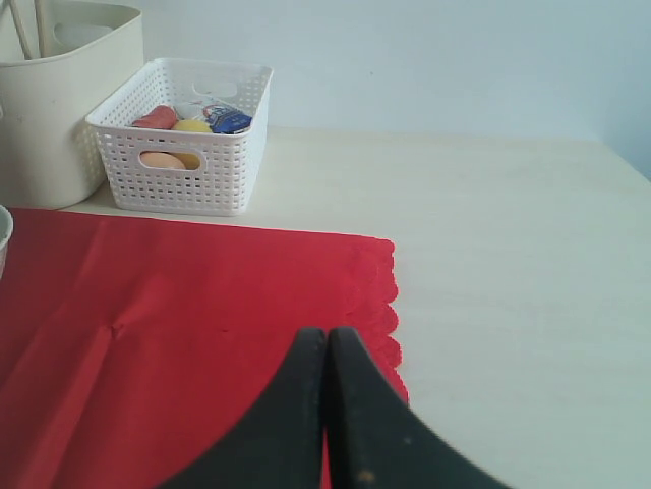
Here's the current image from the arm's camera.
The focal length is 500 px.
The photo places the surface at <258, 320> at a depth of 36 centimeters.
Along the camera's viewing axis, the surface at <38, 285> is 38 centimeters out.
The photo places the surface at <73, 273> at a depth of 39 centimeters.
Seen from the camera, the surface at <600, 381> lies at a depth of 35 centimeters.
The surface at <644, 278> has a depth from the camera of 45 centimeters.
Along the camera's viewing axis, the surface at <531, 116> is 68 centimeters out.
